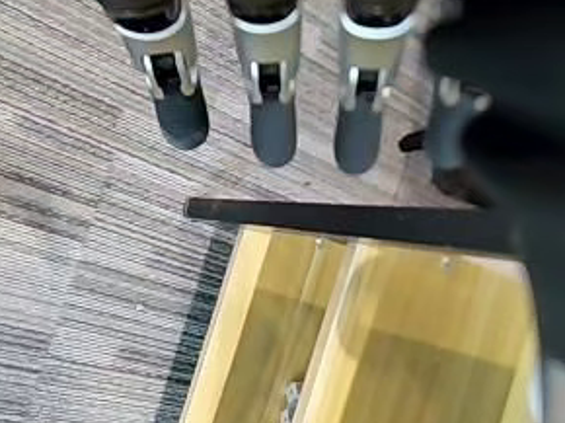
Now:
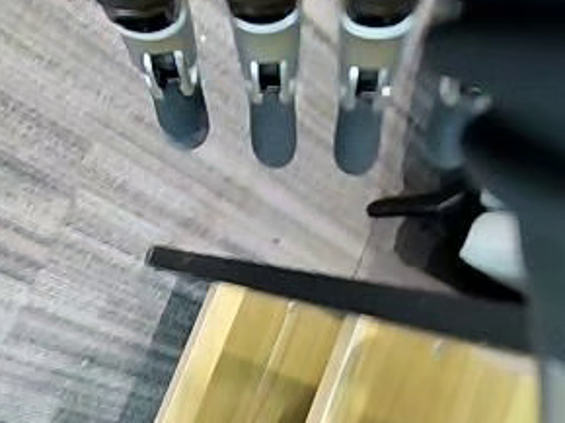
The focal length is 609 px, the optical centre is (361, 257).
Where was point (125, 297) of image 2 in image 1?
[169, 247]
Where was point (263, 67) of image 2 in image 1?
on the gripper
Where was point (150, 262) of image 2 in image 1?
[187, 213]
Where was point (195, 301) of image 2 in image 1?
[231, 245]
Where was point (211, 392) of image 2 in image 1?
[249, 325]
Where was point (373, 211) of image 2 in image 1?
[405, 145]
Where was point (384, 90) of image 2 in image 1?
on the gripper
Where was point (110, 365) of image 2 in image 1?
[162, 308]
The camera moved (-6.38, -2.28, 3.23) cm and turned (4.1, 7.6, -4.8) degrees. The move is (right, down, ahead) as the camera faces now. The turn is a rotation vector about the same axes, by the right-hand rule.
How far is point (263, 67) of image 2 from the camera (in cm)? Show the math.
In image 1: it moves with the camera, so can't triangulate
Depth by eye ≈ 16.0 cm
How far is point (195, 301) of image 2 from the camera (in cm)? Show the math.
In image 1: (231, 245)
Lens distortion: small
Corrected for the turn = (231, 245) rotated by (-4.1, -7.6, 4.8) degrees = (143, 274)
Shift in x = 143 − 195 = -52 px
Pixels from centre = 143 − 361 = -218 px
Depth = (focal length × move right − pixels from centre × move ahead) ÷ shift = (609 × (-6.38) − (-218) × 3.23) ÷ (-52) = (-3885.42 − (-704.14)) ÷ (-52) = -3181.28 ÷ (-52) = 61.2 cm
